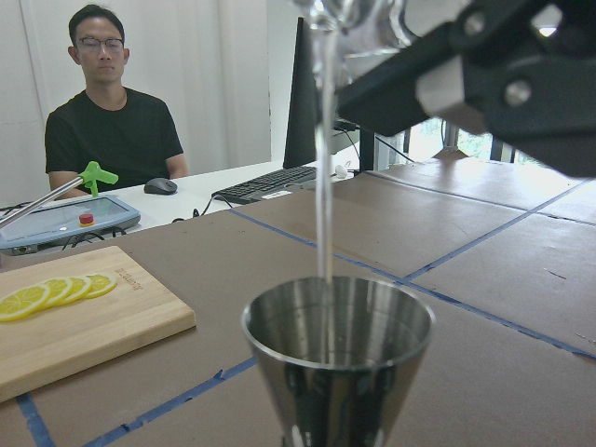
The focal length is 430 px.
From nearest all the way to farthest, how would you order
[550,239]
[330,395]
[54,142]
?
[330,395]
[550,239]
[54,142]

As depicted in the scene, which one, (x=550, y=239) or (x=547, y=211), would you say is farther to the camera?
(x=547, y=211)

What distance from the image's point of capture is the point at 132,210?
105.4 cm

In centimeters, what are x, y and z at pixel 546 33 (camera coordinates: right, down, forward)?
(7.3, -5.6, 12.6)

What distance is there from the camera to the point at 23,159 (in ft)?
7.308

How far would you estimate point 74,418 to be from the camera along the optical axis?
330 millimetres

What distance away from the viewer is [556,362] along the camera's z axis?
0.389 meters

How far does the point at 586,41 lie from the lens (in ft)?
0.410

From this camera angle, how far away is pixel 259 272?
0.568 meters

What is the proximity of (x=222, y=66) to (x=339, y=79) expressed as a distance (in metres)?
2.536

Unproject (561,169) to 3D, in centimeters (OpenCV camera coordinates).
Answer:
(7.5, -1.6, 12.3)

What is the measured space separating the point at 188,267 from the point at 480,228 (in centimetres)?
47.2

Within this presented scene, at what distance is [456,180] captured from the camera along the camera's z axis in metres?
1.021

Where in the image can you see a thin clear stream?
[324,168]

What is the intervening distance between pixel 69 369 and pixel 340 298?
28.6 centimetres

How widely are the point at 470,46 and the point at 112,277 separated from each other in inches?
18.85

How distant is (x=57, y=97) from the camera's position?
2.259 meters

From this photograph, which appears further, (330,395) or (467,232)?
(467,232)
